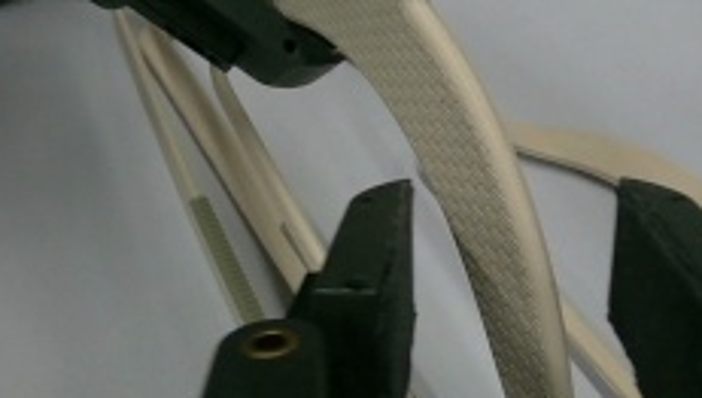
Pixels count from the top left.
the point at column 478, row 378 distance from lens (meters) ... 0.182
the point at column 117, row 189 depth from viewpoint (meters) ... 0.249
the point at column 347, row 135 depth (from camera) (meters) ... 0.245
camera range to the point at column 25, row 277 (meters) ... 0.233
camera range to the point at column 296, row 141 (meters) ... 0.247
